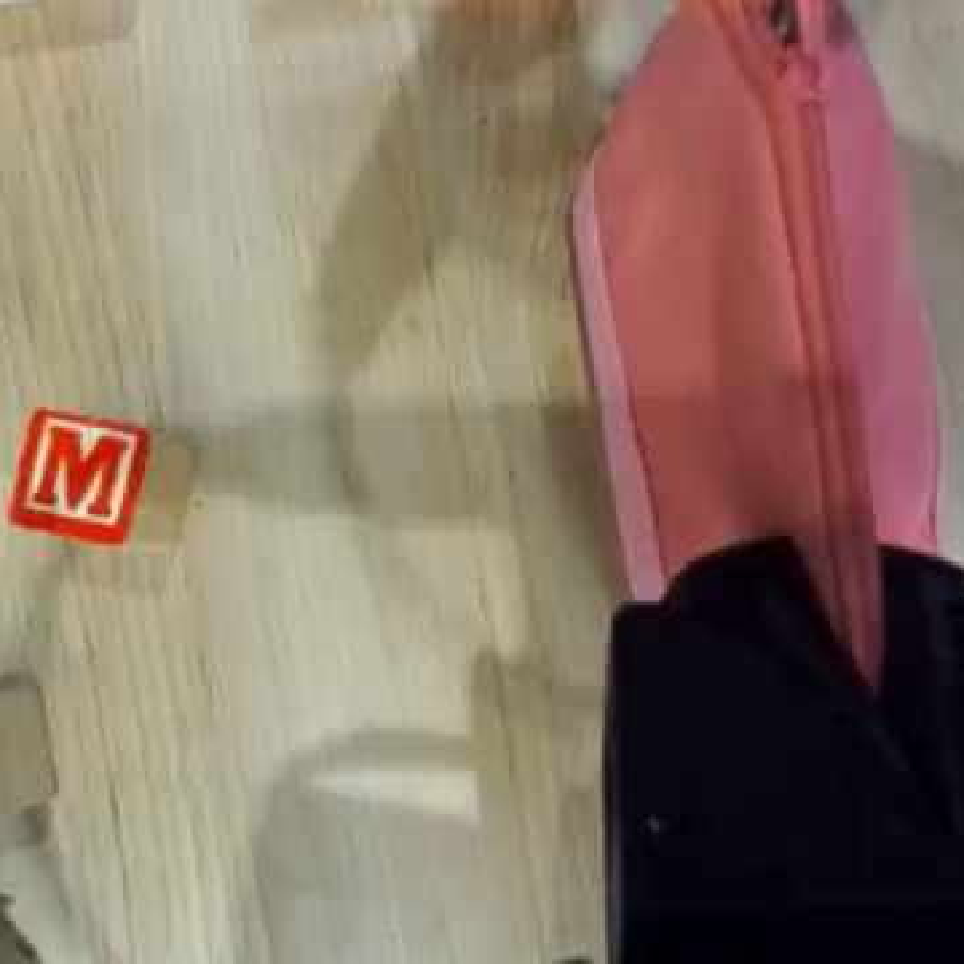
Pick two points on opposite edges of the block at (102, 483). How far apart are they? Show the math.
Actual span ~ 2.9 cm
Opposite edges: (90, 542), (116, 424)
Span in the image = sqrt((116 - 90)**2 + (542 - 424)**2) = 121 px
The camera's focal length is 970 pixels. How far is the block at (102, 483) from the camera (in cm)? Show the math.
Distance from the camera = focal length * actual span / span in the image = 970 * 2.9 / 121 = 23.2 cm
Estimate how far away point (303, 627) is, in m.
0.263
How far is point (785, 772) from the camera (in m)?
0.131
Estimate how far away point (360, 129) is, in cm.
27.4
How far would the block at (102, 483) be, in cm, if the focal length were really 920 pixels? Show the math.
Distance from the camera = focal length * actual span / span in the image = 920 * 2.9 / 121 = 22.0 cm
